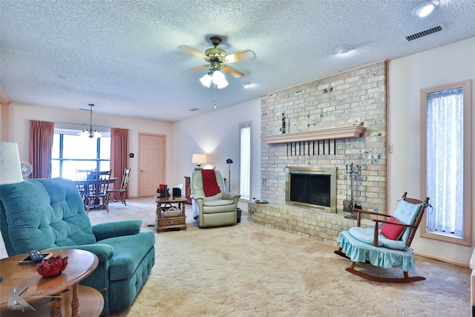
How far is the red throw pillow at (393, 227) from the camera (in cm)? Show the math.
Edges: (399, 220), (386, 238)
True size: about 22.8 cm
Apparent size = sqrt((399 - 386)^2 + (238 - 220)^2) = 22 px
Focal length: about 250 px
Depth = focal length * true size / apparent size = 250 * 22.8 / 22 = 259.1 cm
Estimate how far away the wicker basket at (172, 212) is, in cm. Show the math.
Edges: (161, 213), (181, 211)
True size: about 35.1 cm
Apparent size = sqrt((181 - 161)^2 + (213 - 211)^2) = 20 px
Depth = focal length * true size / apparent size = 250 * 35.1 / 20 = 438.8 cm
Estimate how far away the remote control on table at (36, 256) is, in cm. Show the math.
Edges: (29, 256), (44, 256)
True size: about 8.5 cm
Apparent size = 44 - 29 = 15 px
Depth = focal length * true size / apparent size = 250 * 8.5 / 15 = 141.7 cm
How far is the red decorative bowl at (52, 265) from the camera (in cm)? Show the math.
Edges: (36, 269), (68, 259)
True size: about 16.9 cm
Apparent size = sqrt((68 - 36)^2 + (269 - 259)^2) = 34 px
Depth = focal length * true size / apparent size = 250 * 16.9 / 34 = 124.3 cm
